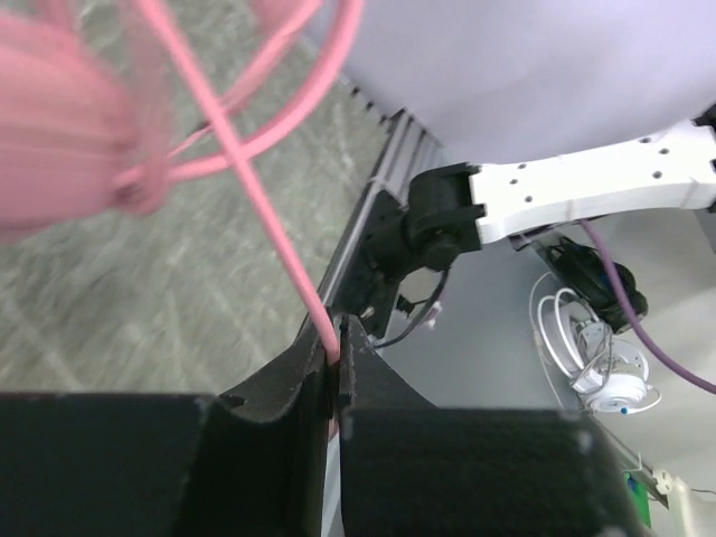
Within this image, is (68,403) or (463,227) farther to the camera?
(463,227)

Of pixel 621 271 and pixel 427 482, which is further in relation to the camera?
pixel 621 271

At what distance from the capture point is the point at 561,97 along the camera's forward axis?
61.9cm

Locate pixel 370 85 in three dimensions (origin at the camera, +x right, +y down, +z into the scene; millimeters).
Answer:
(22, -286, 672)

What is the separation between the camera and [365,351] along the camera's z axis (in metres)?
0.11

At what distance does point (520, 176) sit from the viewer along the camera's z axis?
1.295ft

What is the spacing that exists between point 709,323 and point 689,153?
2.735ft

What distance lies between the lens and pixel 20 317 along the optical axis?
283 mm

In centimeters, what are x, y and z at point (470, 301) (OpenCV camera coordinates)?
(16.3, 4.3, 62.8)

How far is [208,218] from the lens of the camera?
399mm

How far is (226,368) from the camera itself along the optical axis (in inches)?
14.23

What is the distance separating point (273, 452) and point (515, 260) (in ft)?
2.53

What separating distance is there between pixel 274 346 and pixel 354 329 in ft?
0.95

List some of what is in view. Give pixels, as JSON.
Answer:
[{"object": "white cable coil", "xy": [593, 358]}, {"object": "pink cable", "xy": [257, 192]}, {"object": "blurred earcup", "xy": [56, 145]}]

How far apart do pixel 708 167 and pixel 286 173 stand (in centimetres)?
38.1

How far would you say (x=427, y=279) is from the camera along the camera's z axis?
0.57 metres

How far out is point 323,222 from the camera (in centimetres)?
49.3

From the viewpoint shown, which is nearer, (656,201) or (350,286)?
(656,201)
